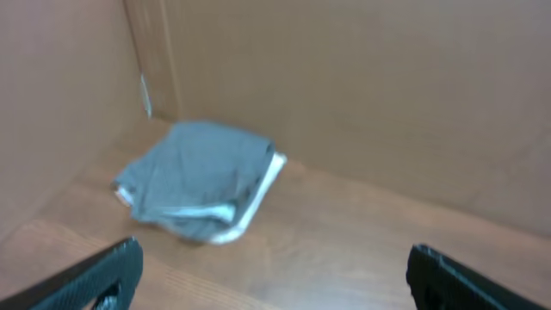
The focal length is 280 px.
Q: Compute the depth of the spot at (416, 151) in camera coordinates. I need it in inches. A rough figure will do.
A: Approximately 26 in.
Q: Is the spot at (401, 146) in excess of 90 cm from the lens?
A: No.
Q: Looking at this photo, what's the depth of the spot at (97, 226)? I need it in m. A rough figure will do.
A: Approximately 0.57 m.
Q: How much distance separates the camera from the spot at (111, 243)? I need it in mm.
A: Approximately 548 mm.
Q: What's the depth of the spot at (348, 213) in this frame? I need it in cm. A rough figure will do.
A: Approximately 68 cm.
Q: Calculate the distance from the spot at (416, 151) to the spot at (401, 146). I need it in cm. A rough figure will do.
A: Approximately 4 cm.
